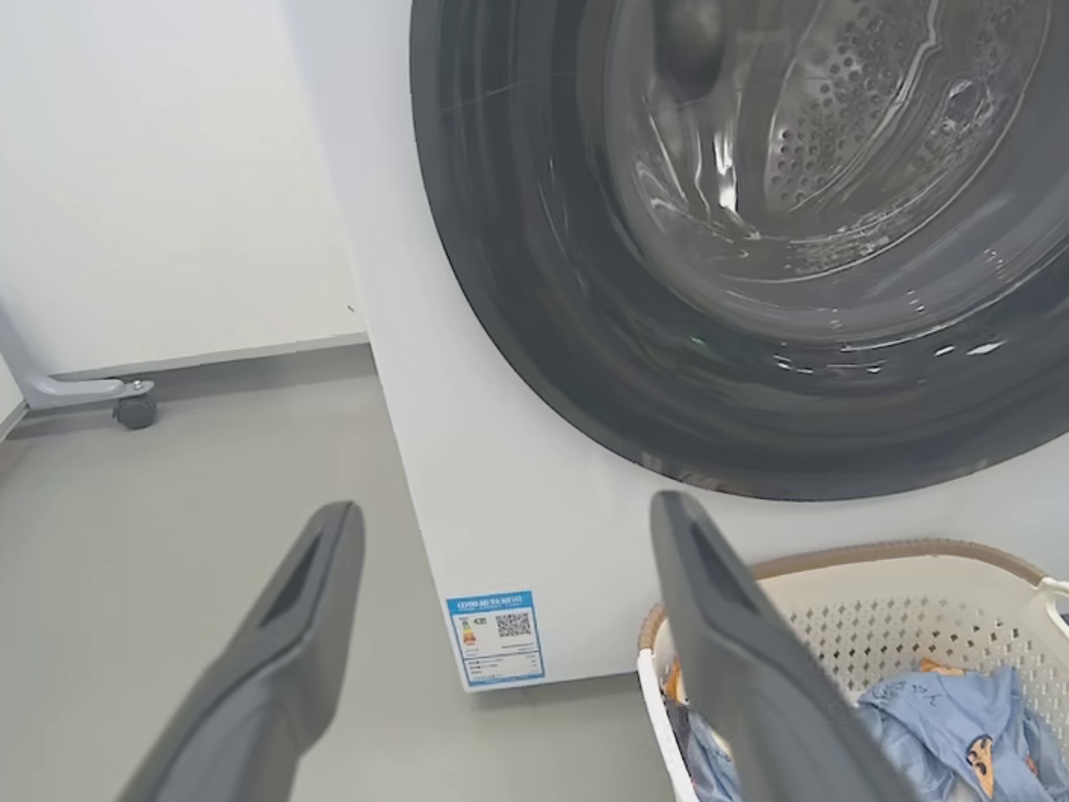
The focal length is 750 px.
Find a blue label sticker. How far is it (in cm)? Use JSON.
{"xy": [493, 621], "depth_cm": 57.2}
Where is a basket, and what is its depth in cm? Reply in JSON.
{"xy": [883, 603], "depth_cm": 54.6}
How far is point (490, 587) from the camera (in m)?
0.552
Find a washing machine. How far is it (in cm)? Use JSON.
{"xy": [835, 141], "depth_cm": 43.6}
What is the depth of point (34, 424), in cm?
115.2
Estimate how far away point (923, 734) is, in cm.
47.7
